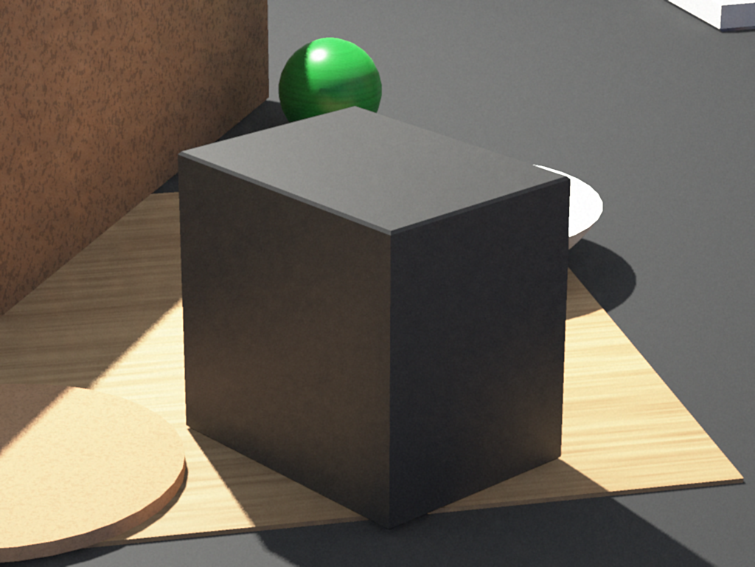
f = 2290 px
**Which is nearer to us in this shot, point [539, 217] or the ball located at [328, 80]? Format: JSON**
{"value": "point [539, 217]"}

**Tell me the distance between the camera and the box located at [374, 309]. Give it in m. Format: JSON**
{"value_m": 0.563}

**What is the distance between the camera and point [329, 478] (m)? Format: JSON**
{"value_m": 0.594}

**When you look at this photo, can you tell me which of the two, point [306, 113] or point [285, 53], is positioned farther away from the camera that took it? Format: JSON**
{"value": "point [285, 53]"}

**Not the pixel distance, the real one: how far is the ball located at [328, 80] from the box located at [374, 309] (m)? Format: JSON**
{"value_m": 0.309}

**Give me the range from the camera to point [575, 238]. Give it in m. Format: JSON**
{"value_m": 0.731}

**how far away is point [91, 21] from the camera in this shot
Give it in m. Format: JSON**
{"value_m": 0.756}

